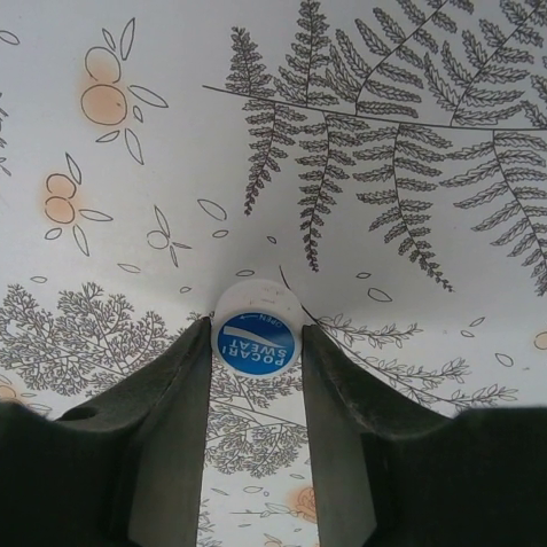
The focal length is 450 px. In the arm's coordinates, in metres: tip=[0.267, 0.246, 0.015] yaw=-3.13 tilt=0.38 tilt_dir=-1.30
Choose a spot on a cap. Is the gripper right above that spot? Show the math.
Cap: at (258, 327)
Going straight down, the gripper lands at: (257, 331)
Offset right in the picture ≈ 0.002 m
Offset up in the picture ≈ 0.009 m
Picture right, in the arm's axes = (cos(yaw), sin(yaw)) = (cos(-3.13), sin(-3.13)) = (-1.000, -0.012)
Picture up, in the arm's axes = (-sin(yaw), cos(yaw)) = (0.012, -1.000)
Move = offset right × picture right + offset up × picture up = 0.002 × (-1.000, -0.012) + 0.009 × (0.012, -1.000) = (-0.002, -0.009) m
Target = tip + move = (0.267, 0.246) + (-0.002, -0.009) = (0.265, 0.237) m
Distance to move = √((-0.002)² + (-0.009)²) = 0.009 m
Lined up (within 0.02 m)? 0.009 < 0.02, so yes
